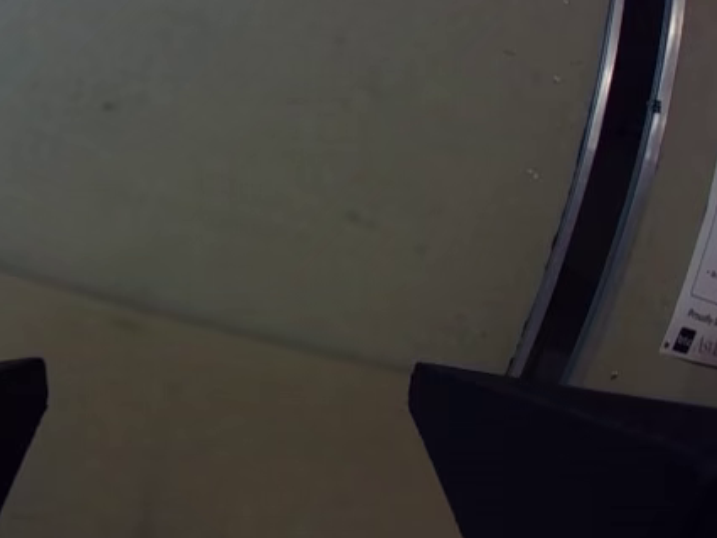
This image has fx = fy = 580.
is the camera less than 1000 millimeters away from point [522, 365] Yes
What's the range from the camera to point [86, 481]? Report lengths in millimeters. The depth is 273 millimeters.
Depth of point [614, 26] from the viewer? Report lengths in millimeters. 580 millimeters from the camera.
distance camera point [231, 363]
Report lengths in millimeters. Approximately 487 millimeters.
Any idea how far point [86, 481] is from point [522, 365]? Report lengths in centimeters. About 50.3 centimeters.
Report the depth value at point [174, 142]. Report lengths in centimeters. About 51.7 centimeters from the camera.
